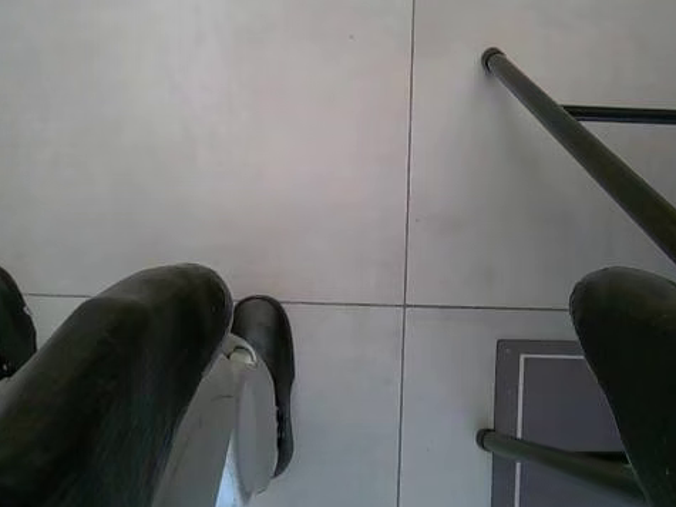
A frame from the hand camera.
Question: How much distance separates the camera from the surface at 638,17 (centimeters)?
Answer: approx. 57.6 cm

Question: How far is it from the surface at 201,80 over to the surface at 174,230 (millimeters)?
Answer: approx. 156 mm

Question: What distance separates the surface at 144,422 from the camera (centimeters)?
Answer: approx. 7.2 cm

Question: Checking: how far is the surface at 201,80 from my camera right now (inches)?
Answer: approx. 23.0 in

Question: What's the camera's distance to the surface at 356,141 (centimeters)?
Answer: approx. 59.3 cm

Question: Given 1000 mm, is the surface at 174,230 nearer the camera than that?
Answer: yep

